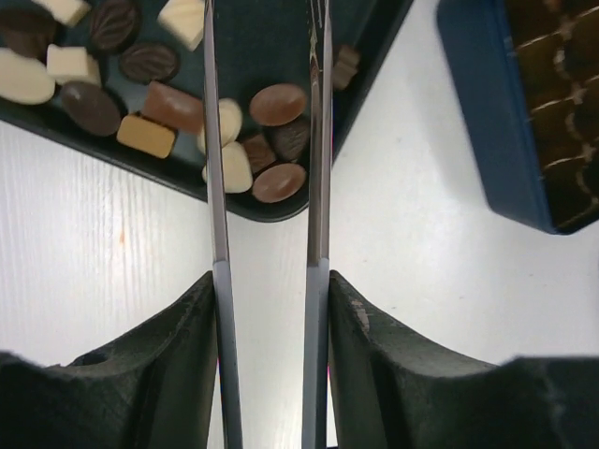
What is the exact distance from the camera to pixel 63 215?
25.6cm

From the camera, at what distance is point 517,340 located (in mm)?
392

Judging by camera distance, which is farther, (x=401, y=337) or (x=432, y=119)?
(x=432, y=119)

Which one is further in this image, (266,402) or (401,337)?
(266,402)

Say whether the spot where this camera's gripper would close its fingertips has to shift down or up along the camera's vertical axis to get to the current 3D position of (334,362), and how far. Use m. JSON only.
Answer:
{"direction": "down", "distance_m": 0.019}

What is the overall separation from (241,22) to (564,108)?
22.2 cm

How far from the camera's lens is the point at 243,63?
25.7 centimetres

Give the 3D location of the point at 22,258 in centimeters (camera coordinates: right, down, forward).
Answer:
(-18.4, 2.3, 25.7)

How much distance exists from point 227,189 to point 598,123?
26.3 centimetres

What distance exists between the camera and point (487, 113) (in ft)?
0.919

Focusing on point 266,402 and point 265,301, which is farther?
point 266,402

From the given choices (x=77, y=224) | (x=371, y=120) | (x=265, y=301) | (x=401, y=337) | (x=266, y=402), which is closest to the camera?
(x=401, y=337)

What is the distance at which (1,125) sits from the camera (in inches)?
9.15

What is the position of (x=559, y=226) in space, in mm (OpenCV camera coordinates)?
(185, 2, 297)

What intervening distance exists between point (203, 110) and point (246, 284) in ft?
0.430

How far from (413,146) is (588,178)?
12.8 centimetres

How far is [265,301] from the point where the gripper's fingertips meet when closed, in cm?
17.0

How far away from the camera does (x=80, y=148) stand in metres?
0.225

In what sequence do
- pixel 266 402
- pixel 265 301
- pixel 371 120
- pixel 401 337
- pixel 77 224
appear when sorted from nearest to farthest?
pixel 401 337 → pixel 77 224 → pixel 371 120 → pixel 265 301 → pixel 266 402

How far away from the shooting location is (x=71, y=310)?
0.276 metres

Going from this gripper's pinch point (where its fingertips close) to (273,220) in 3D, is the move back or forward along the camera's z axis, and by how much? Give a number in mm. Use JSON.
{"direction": "forward", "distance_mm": 121}

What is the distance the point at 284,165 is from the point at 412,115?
10.6cm

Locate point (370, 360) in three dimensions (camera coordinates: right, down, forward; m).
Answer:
(0.013, 0.024, 0.073)

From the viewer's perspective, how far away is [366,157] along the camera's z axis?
11.78 inches

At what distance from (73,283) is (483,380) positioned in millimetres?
291

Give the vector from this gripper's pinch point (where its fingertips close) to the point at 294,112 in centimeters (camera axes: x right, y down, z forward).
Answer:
(0.7, -9.1, 11.0)

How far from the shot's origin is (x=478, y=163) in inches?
12.58
